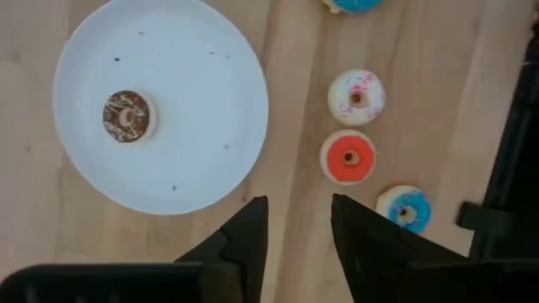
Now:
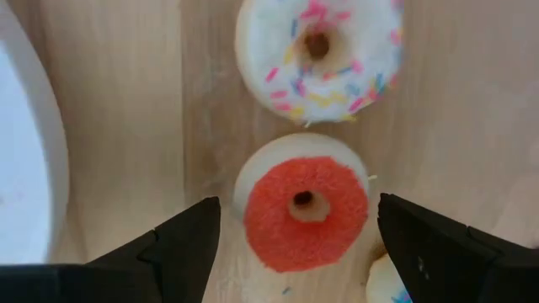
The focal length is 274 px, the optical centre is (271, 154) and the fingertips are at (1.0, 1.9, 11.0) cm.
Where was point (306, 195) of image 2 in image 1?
[349, 154]
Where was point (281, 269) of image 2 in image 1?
[339, 180]
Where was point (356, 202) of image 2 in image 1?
[369, 155]
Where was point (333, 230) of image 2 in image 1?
[360, 166]
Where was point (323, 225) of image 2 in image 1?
[356, 165]
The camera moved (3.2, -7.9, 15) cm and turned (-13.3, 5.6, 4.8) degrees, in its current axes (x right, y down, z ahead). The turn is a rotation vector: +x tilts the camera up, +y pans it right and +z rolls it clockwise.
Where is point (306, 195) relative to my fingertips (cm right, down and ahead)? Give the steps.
Match in image 1: (349, 154)
Lens distortion: small
Corrected for the turn = (349, 154) rotated by (13.3, -5.6, -4.8) degrees = (320, 84)
Shift in y = 84 - 195 = -111 px
Pixels from centre = 84 - 154 = -70 px
Depth = (focal length × move down - pixels from centre × move ahead) / shift = (274 × (-7.9) - (-70) × 15) / (-111) = (-2164.6 - (-1050)) / (-111) = -1114.6 / (-111) = 10.0 cm
Right of the camera = (x - centre x) × depth / focal length = (306 - 271) × 10.0 / 274 = 1.3 cm
Down from the camera = (y - centre y) × depth / focal length = (195 - 154) × 10.0 / 274 = 1.5 cm
From the fingertips = (right, down, depth) - fingertips = (1.3, 1.5, 10.0) - (1.0, 1.9, 11.0) = (0.3, -0.4, -1.0) cm
Would the fingertips close on that exact spot? yes
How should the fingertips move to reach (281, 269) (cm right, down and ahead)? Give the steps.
Match in image 1: (339, 180)
Lens distortion: small
Corrected for the turn = (339, 180) rotated by (13.3, -5.6, -4.8) degrees = (311, 112)
Shift in y = 112 - 269 = -157 px
Pixels from centre = 112 - 154 = -42 px
Depth = (focal length × move down - pixels from centre × move ahead) / shift = (274 × (-7.9) - (-42) × 15) / (-157) = (-2164.6 - (-630)) / (-157) = -1534.6 / (-157) = 9.8 cm
Right of the camera = (x - centre x) × depth / focal length = (281 - 271) × 9.8 / 274 = 0.4 cm
Down from the camera = (y - centre y) × depth / focal length = (269 - 154) × 9.8 / 274 = 4.1 cm
From the fingertips = (right, down, depth) - fingertips = (0.4, 4.1, 9.8) - (1.0, 1.9, 11.0) = (-0.6, 2.2, -1.2) cm
Would the fingertips close on that exact spot? maybe
